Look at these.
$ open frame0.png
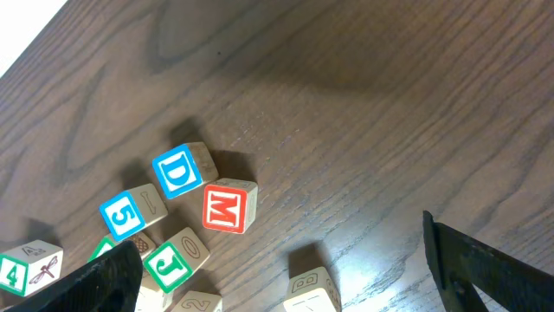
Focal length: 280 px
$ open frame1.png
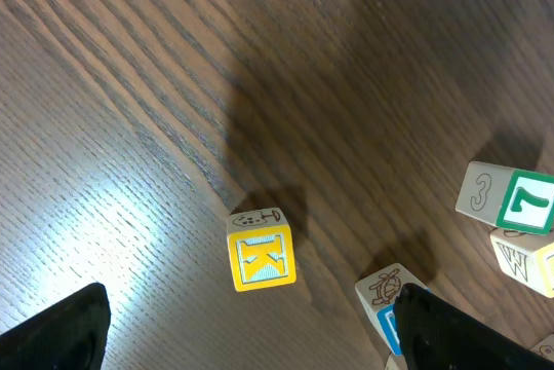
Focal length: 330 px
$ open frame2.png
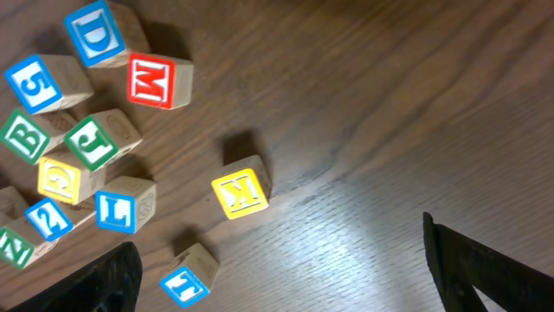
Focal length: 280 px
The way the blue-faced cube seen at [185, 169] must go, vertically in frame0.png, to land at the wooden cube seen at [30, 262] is down.
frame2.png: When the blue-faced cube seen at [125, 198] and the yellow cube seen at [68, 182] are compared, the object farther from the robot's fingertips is the yellow cube.
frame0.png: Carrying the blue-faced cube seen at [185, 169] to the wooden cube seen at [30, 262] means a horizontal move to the left in the frame.
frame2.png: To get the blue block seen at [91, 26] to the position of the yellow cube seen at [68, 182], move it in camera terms 3.8 cm to the left, 9.6 cm down and 3.2 cm forward.
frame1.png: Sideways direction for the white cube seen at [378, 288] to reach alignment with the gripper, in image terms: left.
